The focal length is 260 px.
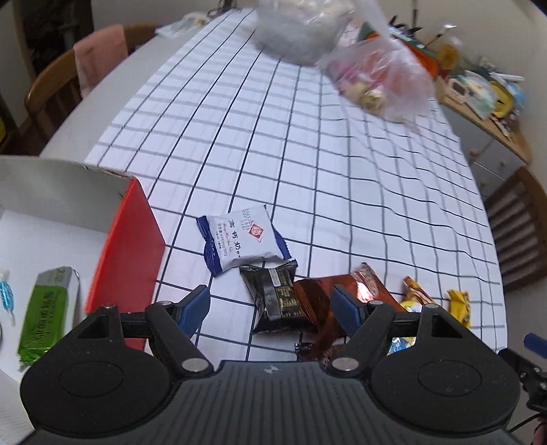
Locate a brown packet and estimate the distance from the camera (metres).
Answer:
[320,294], 0.212 metres

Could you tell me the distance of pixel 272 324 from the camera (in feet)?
0.65

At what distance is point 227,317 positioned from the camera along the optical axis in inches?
8.77

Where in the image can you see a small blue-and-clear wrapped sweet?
(7, 294)

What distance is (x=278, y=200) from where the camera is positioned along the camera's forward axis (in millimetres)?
293

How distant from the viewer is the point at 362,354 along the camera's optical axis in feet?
0.20

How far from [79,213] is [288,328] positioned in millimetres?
226

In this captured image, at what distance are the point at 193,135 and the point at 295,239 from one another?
0.635 ft

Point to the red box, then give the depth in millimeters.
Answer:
(126, 259), 150 millimeters

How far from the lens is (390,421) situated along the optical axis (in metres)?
0.04

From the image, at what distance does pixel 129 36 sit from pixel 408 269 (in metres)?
0.82

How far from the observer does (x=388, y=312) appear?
8.6 cm

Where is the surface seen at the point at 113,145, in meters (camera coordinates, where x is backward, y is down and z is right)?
(-0.287, -0.112, -0.213)

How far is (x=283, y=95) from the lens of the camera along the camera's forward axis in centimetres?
40.0

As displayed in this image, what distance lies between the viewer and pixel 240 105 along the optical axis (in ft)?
1.20

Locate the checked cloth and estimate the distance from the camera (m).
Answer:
(307, 154), 0.339 m

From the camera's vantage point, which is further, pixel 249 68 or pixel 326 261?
pixel 249 68

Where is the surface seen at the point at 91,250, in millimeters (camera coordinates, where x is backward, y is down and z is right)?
(-220, 23, -188)

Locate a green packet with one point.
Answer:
(46,314)

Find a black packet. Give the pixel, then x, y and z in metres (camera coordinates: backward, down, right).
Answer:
(277, 296), at (-0.209, 0.057, 0.005)

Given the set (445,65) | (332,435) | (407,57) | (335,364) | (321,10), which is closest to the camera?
(332,435)

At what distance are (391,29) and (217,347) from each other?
0.64 meters

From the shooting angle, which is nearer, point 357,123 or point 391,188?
point 391,188
